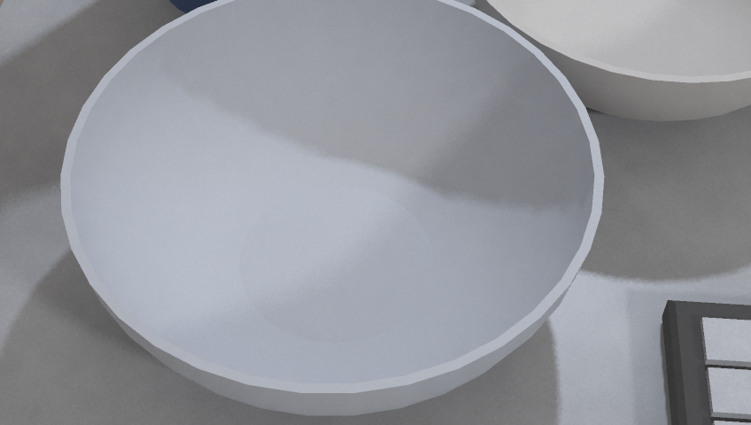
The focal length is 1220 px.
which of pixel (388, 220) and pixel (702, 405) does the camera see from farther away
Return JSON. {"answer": "pixel (388, 220)"}
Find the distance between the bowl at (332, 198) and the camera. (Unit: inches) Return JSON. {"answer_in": 17.5}
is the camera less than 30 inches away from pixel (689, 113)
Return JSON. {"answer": true}
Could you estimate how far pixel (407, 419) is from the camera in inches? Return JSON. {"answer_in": 15.4}
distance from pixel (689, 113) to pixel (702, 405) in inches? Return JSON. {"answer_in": 4.3}
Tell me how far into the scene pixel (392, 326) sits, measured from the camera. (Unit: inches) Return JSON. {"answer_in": 16.1}
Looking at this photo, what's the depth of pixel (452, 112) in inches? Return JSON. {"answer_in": 17.5}
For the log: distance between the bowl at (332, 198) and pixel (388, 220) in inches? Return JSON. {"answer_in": 0.9}
